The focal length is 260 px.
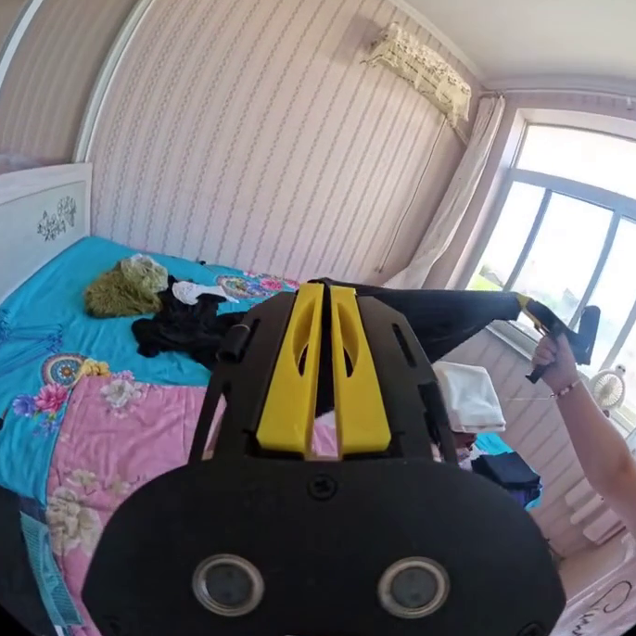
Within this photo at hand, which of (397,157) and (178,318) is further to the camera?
(397,157)

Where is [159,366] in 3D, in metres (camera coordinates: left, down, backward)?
(0.664, 0.219, -0.984)

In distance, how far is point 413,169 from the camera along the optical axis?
2243 mm

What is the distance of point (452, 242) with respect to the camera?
2402mm

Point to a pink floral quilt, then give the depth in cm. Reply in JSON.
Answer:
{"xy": [124, 430], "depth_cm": 68.1}

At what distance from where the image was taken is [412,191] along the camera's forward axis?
2375mm

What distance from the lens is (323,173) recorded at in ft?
6.639

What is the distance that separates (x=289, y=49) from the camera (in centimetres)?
133.2

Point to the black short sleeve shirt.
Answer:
(450, 314)

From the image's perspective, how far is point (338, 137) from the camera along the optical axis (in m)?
1.878

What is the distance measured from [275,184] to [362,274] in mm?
1300

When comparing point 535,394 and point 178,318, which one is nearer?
point 178,318

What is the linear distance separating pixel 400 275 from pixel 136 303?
2361mm

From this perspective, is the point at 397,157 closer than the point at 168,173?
No

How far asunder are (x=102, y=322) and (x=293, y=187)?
1723 millimetres

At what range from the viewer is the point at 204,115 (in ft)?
4.815

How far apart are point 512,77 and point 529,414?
333.8 centimetres

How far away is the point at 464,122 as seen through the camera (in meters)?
2.050

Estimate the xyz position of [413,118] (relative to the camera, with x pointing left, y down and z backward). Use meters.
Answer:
(-0.922, -1.913, -1.935)
